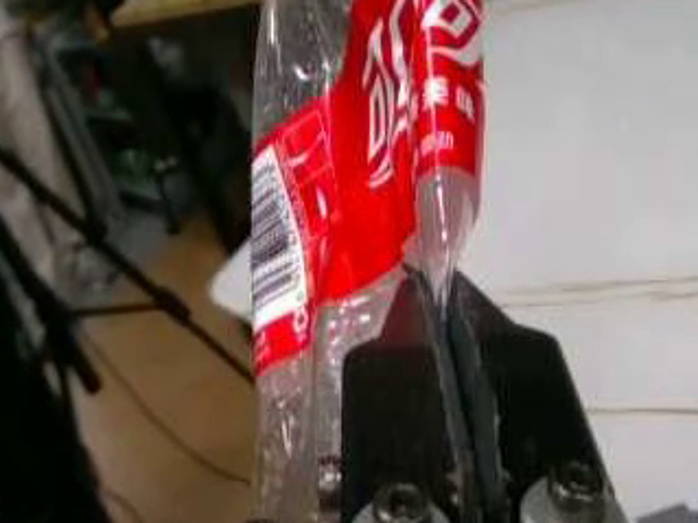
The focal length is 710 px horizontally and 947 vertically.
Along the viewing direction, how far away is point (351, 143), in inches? 5.9
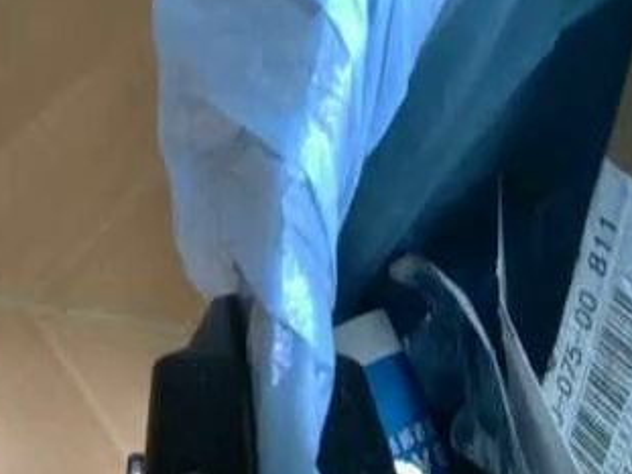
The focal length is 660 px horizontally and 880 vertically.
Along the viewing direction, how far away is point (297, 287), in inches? 4.5
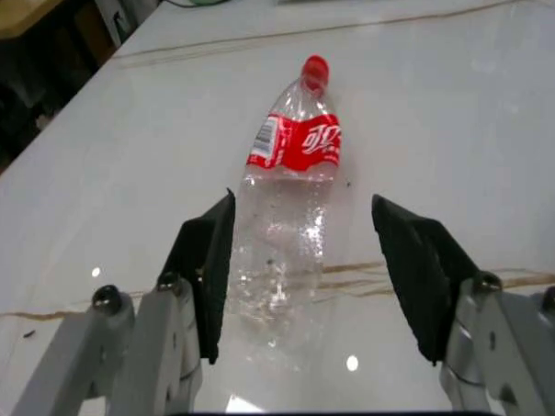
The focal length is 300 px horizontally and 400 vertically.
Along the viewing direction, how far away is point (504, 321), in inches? 2.7
